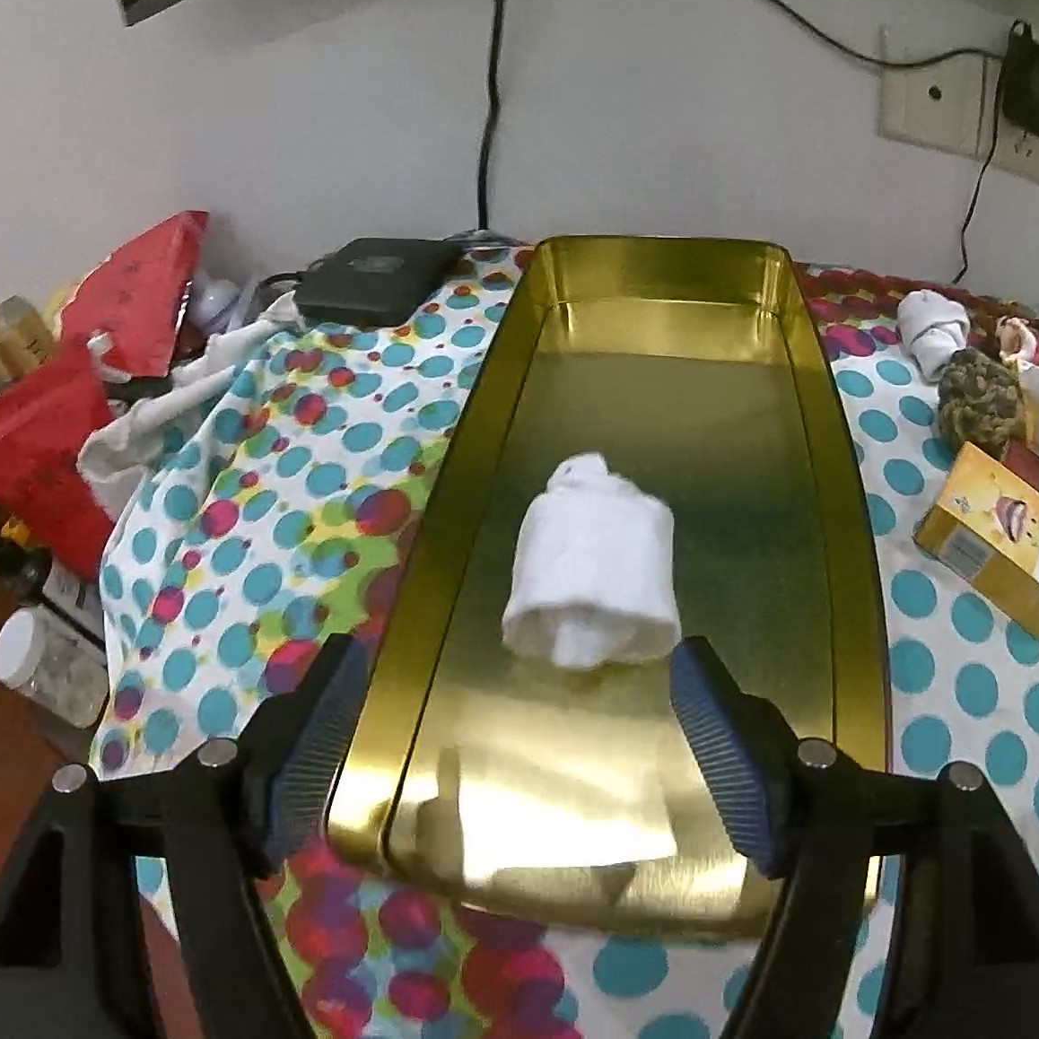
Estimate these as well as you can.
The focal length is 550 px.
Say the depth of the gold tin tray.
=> around 18.7 centimeters
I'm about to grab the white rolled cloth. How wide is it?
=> around 5.3 centimeters
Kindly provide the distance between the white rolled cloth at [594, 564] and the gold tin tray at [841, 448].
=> around 11.0 centimeters
